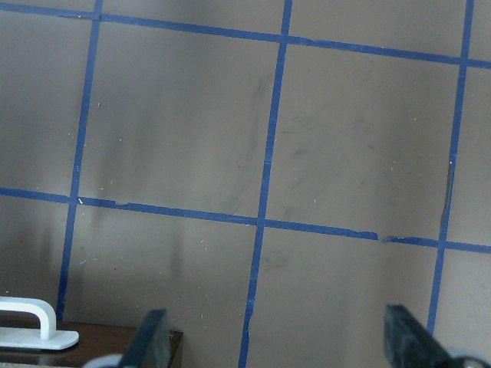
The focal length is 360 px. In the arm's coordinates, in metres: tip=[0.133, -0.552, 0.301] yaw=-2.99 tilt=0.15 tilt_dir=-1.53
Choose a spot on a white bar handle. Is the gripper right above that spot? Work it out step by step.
White bar handle: at (38, 307)
Where the gripper would land: (255, 241)
Error right in the image ≈ -0.207 m
Error up in the image ≈ -0.042 m
Image right, in the arm's axes = (cos(yaw), sin(yaw)) = (cos(-2.99), sin(-2.99)) = (-0.989, -0.151)
Image up, in the arm's axes = (-sin(yaw), cos(yaw)) = (0.151, -0.989)
Move = error right × image right + error up × image up = -0.207 × (-0.989, -0.151) + (-0.042) × (0.151, -0.989) = (0.198, 0.073) m
Goal = tip + move = (0.133, -0.552) + (0.198, 0.073) = (0.331, -0.479) m
Distance to move = √(0.198² + 0.073²) = 0.211 m
Lined up (within 0.02 m)? 0.211 ≥ 0.02, so no
